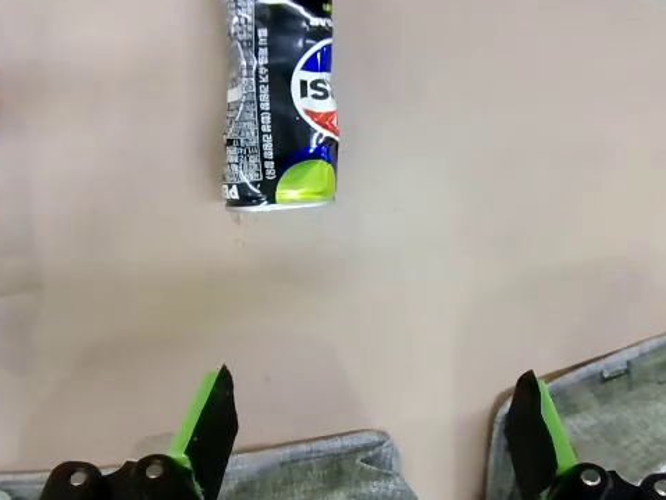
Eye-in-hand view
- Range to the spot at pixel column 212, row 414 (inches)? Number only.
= 4.8
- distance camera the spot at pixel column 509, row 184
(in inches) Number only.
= 10.9
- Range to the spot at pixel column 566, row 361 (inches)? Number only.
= 12.4
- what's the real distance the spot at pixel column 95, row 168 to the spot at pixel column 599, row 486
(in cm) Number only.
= 21.5
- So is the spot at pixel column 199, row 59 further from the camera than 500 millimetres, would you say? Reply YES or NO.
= NO.
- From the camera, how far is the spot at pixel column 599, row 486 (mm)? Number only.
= 83
